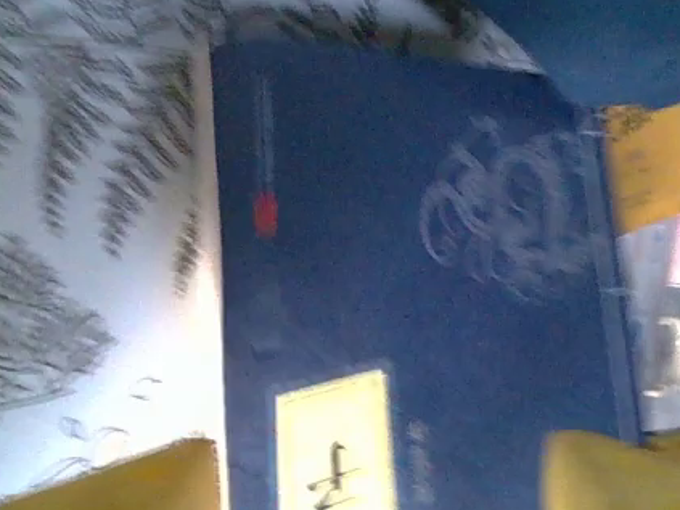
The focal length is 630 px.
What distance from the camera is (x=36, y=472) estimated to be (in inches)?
4.67

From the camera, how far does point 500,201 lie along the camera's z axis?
172 millimetres

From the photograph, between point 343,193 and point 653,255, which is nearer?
point 343,193

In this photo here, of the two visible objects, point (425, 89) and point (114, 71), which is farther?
point (425, 89)

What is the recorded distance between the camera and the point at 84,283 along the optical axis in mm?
123

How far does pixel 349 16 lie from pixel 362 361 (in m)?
0.09

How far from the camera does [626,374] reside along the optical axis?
18.6 cm

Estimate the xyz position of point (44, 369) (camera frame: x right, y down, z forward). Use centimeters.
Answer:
(-5.4, 2.1, 11.9)

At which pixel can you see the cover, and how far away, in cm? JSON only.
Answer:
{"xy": [417, 333], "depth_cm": 15.9}

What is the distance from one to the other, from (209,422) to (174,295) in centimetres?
3.2

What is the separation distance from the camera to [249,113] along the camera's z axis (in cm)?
13.3

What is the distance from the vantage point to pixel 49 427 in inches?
4.74

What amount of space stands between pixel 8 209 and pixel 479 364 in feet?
0.38

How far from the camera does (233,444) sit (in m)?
0.14

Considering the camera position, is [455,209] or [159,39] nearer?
[159,39]

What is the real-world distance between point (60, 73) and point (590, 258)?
5.84 inches

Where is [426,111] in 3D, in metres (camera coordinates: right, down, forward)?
(0.022, -0.037, 0.159)

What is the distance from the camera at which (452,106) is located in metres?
0.16
